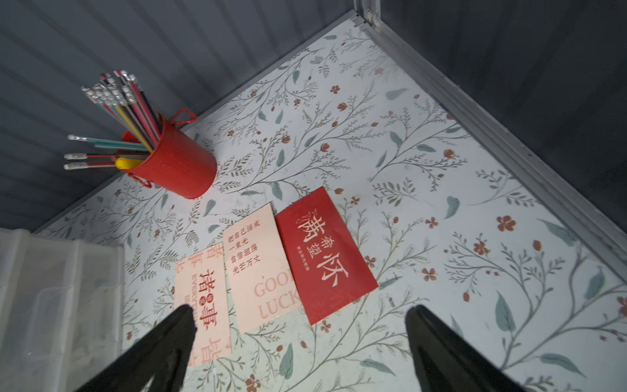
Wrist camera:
> If this image were mirrored top-to-bottom, would the red pencil cup at pixel (179, 166) then be to the left or right of the red postcard at pixel (334, 278)?
A: right
B: left
B
> Scanning this photo from bottom to top, which of the red postcard at pixel (334, 278) or the red pencil cup at pixel (179, 166) do you reach last?
A: the red pencil cup
B: the red postcard
A
> Which edge of the photo, right or left, is the red pencil cup at pixel (179, 166) farther from?
A: left
B: right
B
